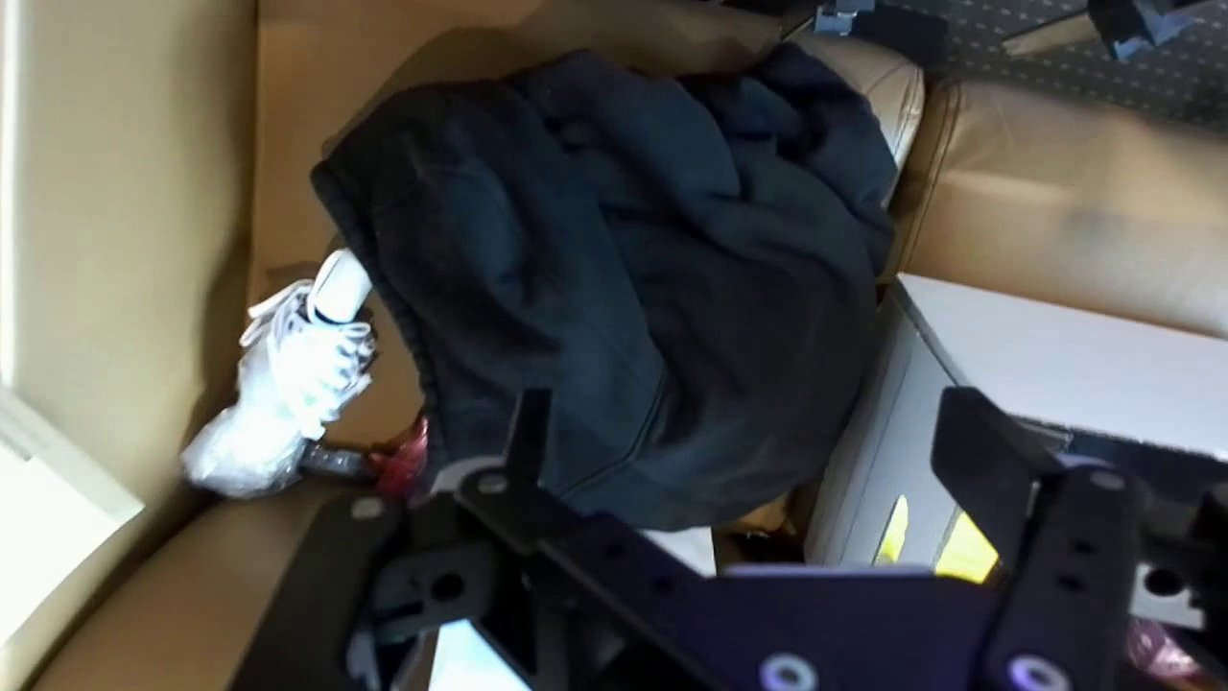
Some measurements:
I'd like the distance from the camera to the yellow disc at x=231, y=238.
I don't see the yellow disc anywhere in the frame.
